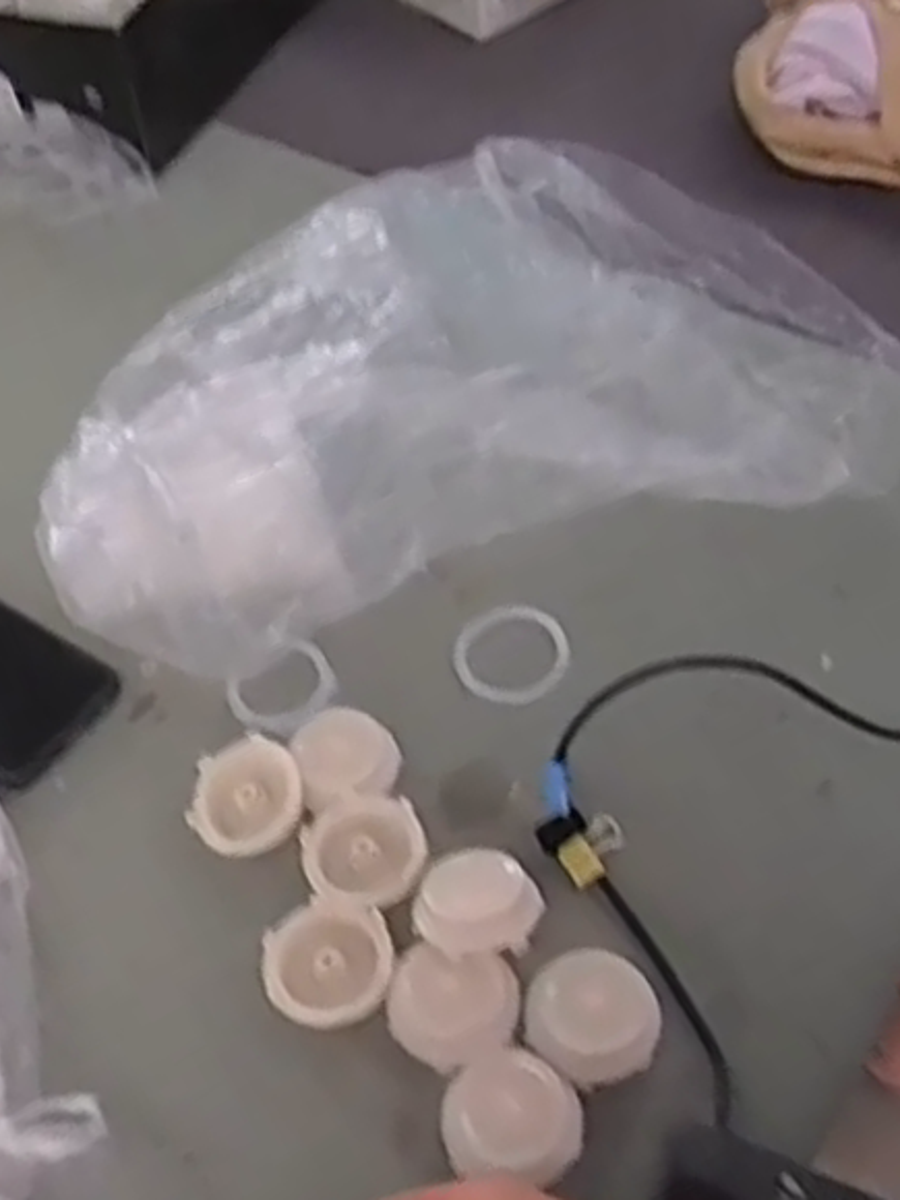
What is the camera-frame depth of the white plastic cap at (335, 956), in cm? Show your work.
Edges: (261, 962), (394, 962)
Real size parallel to the image plane ≈ 5.8 cm
Size in the image = 394 - 261 = 133 px
Focal length ≈ 1290 px
Depth = focal length × real size / size in the image = 1290 × 5.8 / 133 = 56.3 cm
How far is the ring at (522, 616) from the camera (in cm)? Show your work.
Edges: (451, 655), (571, 655)
Real size parallel to the image plane ≈ 6.2 cm
Size in the image = 571 - 451 = 120 px
Depth = focal length × real size / size in the image = 1290 × 6.2 / 120 = 66.7 cm
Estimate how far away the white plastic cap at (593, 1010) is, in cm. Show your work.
Edges: (590, 948), (590, 1088)
Real size parallel to the image plane ≈ 5.8 cm
Size in the image = 1088 - 948 = 140 px
Depth = focal length × real size / size in the image = 1290 × 5.8 / 140 = 53.4 cm
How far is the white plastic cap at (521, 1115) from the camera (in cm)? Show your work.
Edges: (439, 1118), (584, 1117)
Real size parallel to the image plane ≈ 5.7 cm
Size in the image = √((584 - 439)² + (1118 - 1117)²) = 145 px
Depth = focal length × real size / size in the image = 1290 × 5.7 / 145 = 50.7 cm
